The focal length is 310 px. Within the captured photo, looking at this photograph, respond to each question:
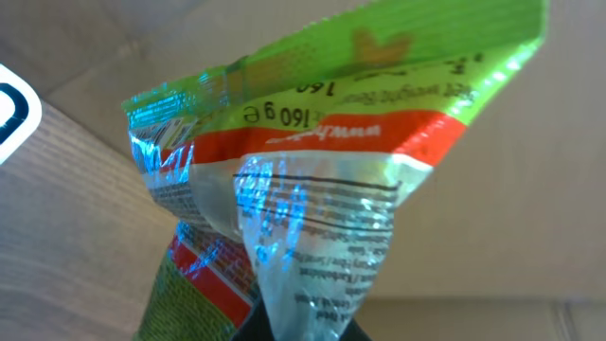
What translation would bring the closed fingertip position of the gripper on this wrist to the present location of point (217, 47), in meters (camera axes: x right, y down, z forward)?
(-0.064, -0.129, 0.143)

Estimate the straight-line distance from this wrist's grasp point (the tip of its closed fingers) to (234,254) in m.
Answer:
0.02

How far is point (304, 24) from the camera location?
21.8 centimetres

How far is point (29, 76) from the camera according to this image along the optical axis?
27.5cm

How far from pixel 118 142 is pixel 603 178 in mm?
521

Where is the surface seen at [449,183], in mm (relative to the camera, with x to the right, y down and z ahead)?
(173, 16, 356)

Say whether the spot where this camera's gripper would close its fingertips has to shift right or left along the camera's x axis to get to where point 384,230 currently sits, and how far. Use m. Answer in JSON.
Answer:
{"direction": "right", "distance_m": 0.018}

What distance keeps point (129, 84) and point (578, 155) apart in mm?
432

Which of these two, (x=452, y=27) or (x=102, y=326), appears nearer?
(x=452, y=27)

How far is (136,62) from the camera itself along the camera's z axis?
25.5cm

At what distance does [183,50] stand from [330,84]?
0.661 feet

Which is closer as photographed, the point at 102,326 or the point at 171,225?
the point at 102,326

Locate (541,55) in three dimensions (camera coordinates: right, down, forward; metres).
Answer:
(0.175, -0.083, 0.221)

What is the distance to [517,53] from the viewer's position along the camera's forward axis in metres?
0.06

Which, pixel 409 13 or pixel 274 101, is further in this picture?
pixel 274 101

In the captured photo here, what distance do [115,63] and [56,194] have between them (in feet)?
0.43

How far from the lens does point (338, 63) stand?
0.08 metres

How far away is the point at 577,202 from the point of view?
0.36 m

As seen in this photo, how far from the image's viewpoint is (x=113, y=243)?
0.31 metres

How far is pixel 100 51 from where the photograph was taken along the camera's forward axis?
248 millimetres

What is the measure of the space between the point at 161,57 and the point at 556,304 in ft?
2.49

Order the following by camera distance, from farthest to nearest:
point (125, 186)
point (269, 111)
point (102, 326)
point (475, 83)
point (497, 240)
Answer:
point (497, 240) → point (125, 186) → point (102, 326) → point (269, 111) → point (475, 83)

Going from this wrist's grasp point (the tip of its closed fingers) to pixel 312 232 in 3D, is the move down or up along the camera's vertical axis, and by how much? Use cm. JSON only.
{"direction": "up", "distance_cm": 2.1}

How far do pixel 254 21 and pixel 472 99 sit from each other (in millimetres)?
192

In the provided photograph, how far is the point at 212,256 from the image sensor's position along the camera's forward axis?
0.347ft

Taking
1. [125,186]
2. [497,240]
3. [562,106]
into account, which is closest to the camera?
[562,106]

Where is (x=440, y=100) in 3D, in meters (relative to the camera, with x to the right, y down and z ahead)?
(0.030, -0.014, 0.065)
